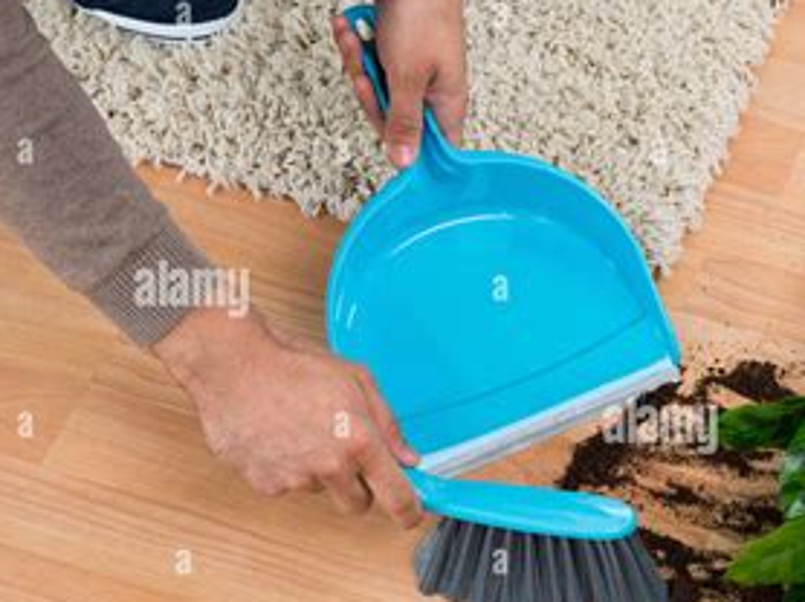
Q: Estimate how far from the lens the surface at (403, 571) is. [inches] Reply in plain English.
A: The surface at (403, 571) has a depth from the camera of 67.8 in.
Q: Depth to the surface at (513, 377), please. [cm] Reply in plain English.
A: The surface at (513, 377) is at a depth of 173.3 cm.
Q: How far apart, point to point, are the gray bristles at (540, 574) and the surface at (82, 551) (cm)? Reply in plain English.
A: Straight-line distance, the gray bristles at (540, 574) to the surface at (82, 551): 33.1 cm.
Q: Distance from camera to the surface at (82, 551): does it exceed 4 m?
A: no
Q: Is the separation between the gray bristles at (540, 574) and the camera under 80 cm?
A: no
